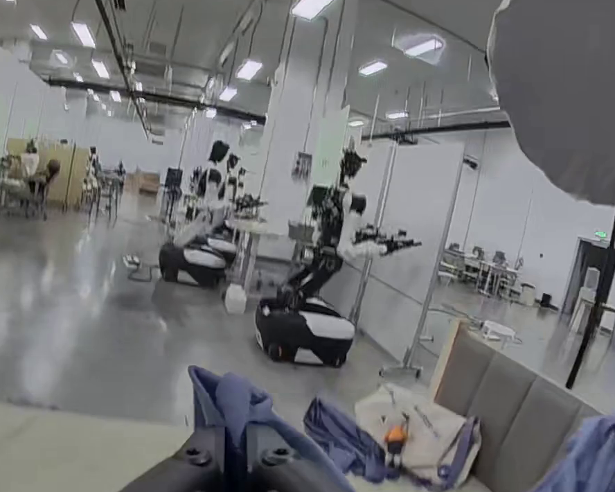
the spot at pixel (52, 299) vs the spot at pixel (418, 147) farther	the spot at pixel (418, 147)
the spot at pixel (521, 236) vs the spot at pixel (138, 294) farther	the spot at pixel (521, 236)
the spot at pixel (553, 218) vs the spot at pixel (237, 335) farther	the spot at pixel (553, 218)
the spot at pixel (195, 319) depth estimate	3.11 metres
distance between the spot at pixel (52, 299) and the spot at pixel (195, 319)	1.20 metres
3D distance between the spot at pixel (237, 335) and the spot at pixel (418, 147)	2.18 metres
